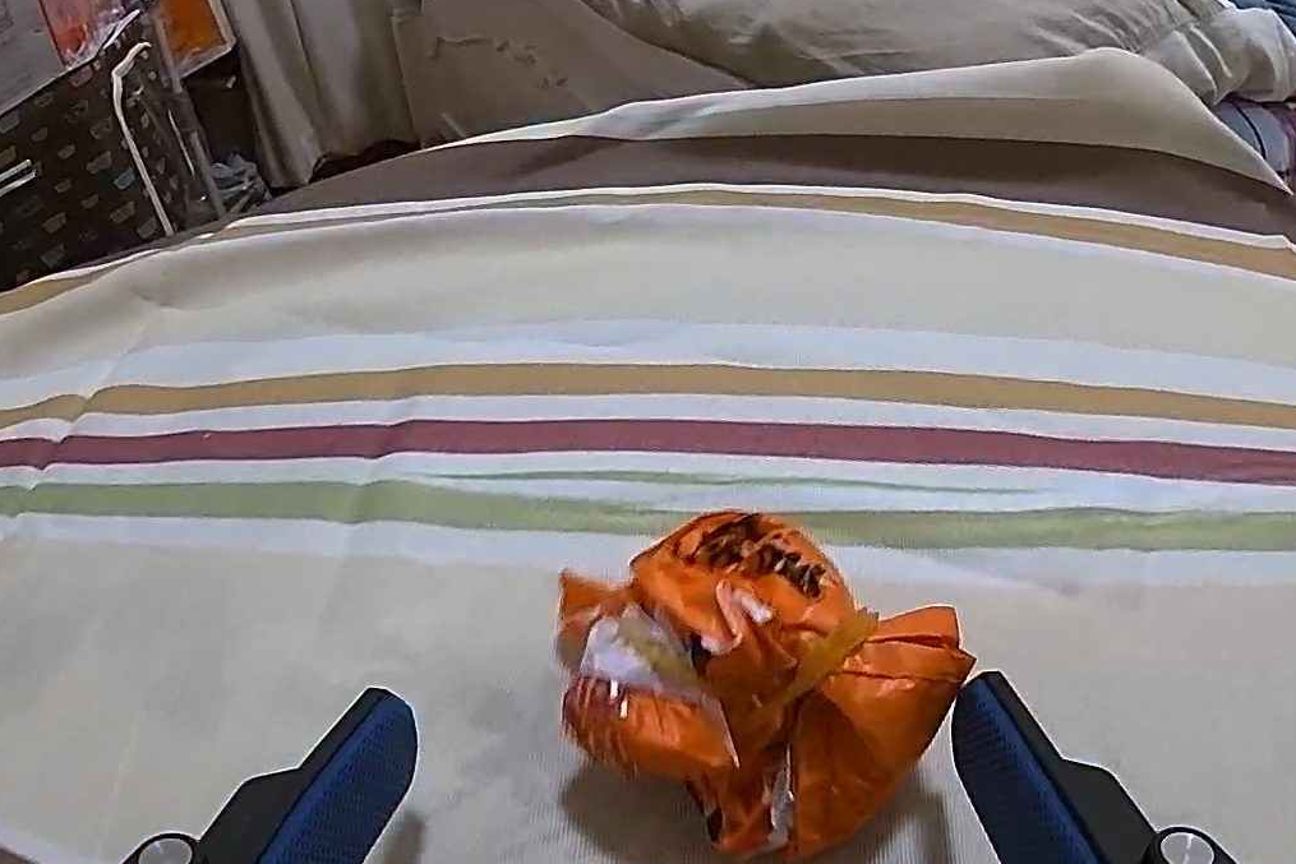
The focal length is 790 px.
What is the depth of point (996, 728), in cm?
9.6
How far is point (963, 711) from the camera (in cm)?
10.8
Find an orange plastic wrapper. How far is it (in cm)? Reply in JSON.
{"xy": [737, 674], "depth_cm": 10.4}
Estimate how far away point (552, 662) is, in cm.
14.3
